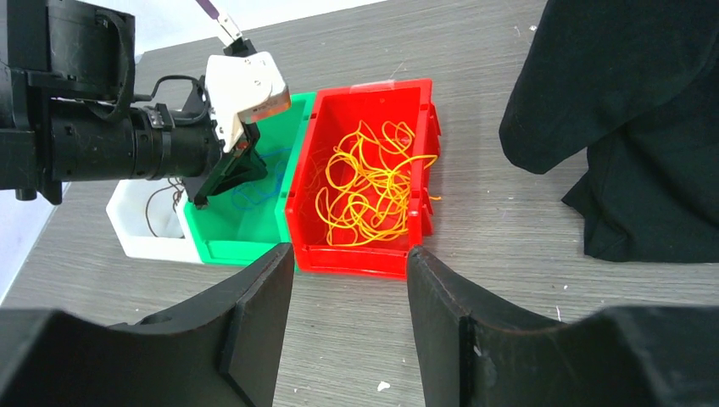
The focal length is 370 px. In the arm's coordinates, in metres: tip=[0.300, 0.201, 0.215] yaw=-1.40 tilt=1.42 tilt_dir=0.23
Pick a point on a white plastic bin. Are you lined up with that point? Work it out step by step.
White plastic bin: pixel (170, 248)
Spot straight below the gripper: (433, 341)
Error right in the picture ≈ -0.274 m
Error up in the picture ≈ 0.109 m
Picture right, in the arm's axes = (cos(yaw), sin(yaw)) = (cos(-1.40), sin(-1.40)) = (0.170, -0.985)
Picture up, in the arm's axes = (-sin(yaw), cos(yaw)) = (0.985, 0.170)
Move = error right · picture right + error up · picture up = -0.274 · (0.170, -0.985) + 0.109 · (0.985, 0.170) = (0.061, 0.288) m
New position = tip + move = (0.300, 0.201) + (0.061, 0.288) = (0.361, 0.489) m
Length of the move = √(0.061² + 0.288²) = 0.294 m
Lined up (within 0.02 m)? 0.294 ≥ 0.02, so no
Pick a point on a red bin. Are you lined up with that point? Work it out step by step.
Red bin: pixel (395, 102)
Spot straight below the gripper: (433, 341)
Error right in the picture ≈ -0.003 m
Error up in the picture ≈ 0.215 m
Picture right, in the arm's axes = (cos(yaw), sin(yaw)) = (cos(-1.40), sin(-1.40)) = (0.170, -0.985)
Picture up, in the arm's axes = (-sin(yaw), cos(yaw)) = (0.985, 0.170)
Move = error right · picture right + error up · picture up = -0.003 · (0.170, -0.985) + 0.215 · (0.985, 0.170) = (0.211, 0.040) m
New position = tip + move = (0.300, 0.201) + (0.211, 0.040) = (0.511, 0.241) m
Length of the move = √(0.211² + 0.040²) = 0.215 m
Lined up (within 0.02 m)? 0.215 ≥ 0.02, so no
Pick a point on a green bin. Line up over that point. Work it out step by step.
Green bin: pixel (238, 228)
Spot straight below the gripper: (433, 341)
Error right in the picture ≈ -0.214 m
Error up in the picture ≈ 0.140 m
Picture right, in the arm's axes = (cos(yaw), sin(yaw)) = (cos(-1.40), sin(-1.40)) = (0.170, -0.985)
Picture up, in the arm's axes = (-sin(yaw), cos(yaw)) = (0.985, 0.170)
Move = error right · picture right + error up · picture up = -0.214 · (0.170, -0.985) + 0.140 · (0.985, 0.170) = (0.102, 0.235) m
New position = tip + move = (0.300, 0.201) + (0.102, 0.235) = (0.402, 0.436) m
Length of the move = √(0.102² + 0.235²) = 0.256 m
Lined up before the move (within 0.02 m)? 0.256 ≥ 0.02, so no
